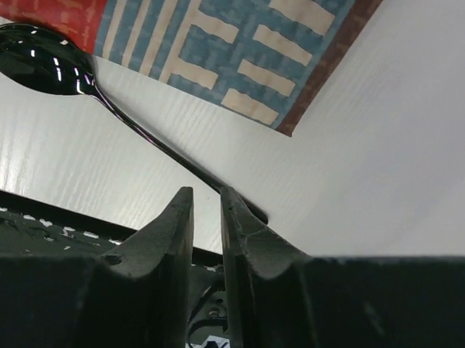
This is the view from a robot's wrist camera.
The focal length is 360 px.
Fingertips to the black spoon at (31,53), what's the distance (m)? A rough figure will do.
That's about 0.11 m.

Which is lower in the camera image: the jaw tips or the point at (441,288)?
In the camera image, the point at (441,288) appears lower than the jaw tips.

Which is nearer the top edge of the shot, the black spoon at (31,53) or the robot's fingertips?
The black spoon at (31,53) is nearer the top of the shot than the robot's fingertips.

